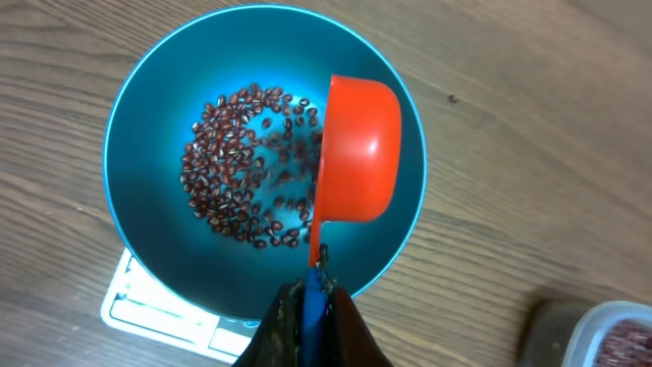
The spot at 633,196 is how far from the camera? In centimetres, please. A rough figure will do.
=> 34
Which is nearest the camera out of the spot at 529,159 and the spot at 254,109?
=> spot at 254,109
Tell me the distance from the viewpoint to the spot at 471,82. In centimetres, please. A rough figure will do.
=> 31
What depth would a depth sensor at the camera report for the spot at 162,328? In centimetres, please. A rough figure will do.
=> 24
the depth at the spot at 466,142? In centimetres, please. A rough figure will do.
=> 31
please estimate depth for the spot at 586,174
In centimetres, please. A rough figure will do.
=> 33
